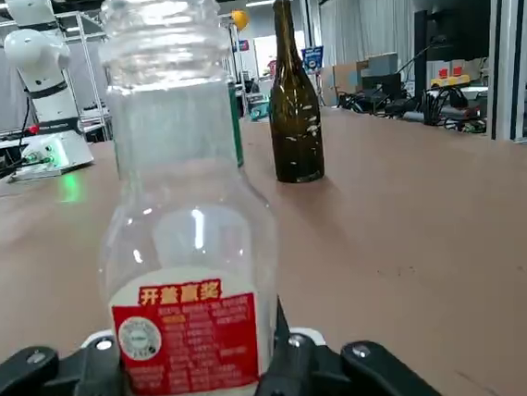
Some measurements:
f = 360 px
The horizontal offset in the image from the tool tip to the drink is 4 mm to the left.
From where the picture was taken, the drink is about 100 mm away.
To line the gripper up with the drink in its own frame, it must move 46 mm up.
